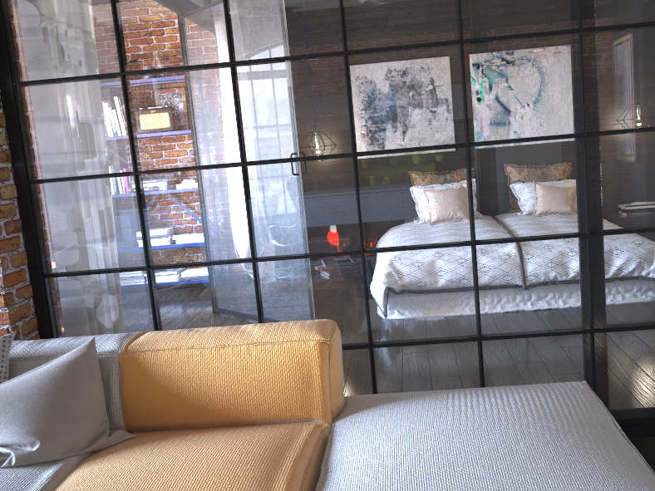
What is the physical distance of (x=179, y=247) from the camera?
292 cm

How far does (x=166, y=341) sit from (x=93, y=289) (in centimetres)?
66

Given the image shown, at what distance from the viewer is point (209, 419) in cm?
239

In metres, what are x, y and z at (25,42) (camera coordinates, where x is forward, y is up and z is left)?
(2.88, 0.77, 1.14)

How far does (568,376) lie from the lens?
9.29 ft

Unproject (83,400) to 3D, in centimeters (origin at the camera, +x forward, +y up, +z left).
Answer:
(227, -47, 74)

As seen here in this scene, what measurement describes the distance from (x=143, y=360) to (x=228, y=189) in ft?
2.54

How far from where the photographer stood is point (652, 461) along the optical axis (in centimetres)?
261

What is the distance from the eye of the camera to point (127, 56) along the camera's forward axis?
2.84 m

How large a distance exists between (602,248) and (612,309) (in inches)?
9.5

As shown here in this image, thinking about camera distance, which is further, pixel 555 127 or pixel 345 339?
pixel 345 339

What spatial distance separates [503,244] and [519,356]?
1.47ft

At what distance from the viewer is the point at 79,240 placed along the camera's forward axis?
296cm

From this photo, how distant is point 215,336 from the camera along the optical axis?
2470mm

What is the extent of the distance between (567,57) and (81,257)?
2016mm

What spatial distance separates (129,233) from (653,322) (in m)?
2.07

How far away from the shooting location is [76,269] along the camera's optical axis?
117 inches

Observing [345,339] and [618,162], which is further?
[345,339]

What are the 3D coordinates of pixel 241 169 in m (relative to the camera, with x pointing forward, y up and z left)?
(2.86, 0.29, 0.33)

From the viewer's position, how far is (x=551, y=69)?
8.79 feet
